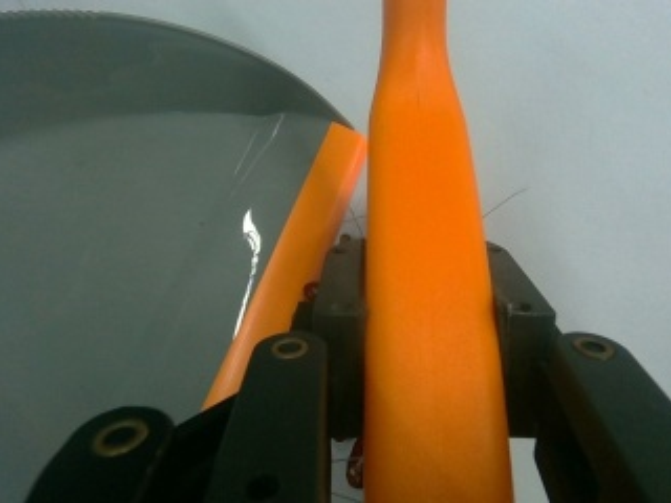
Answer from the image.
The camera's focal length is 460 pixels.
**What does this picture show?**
A dark gripper holds an orange object with a narrowed neck, beside another orange piece and a round grey-green dish on a pale surface.

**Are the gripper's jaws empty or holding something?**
The jaws are holding an orange object.

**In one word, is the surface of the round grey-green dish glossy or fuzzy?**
Glossy

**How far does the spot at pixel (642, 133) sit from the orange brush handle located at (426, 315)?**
0.168 m

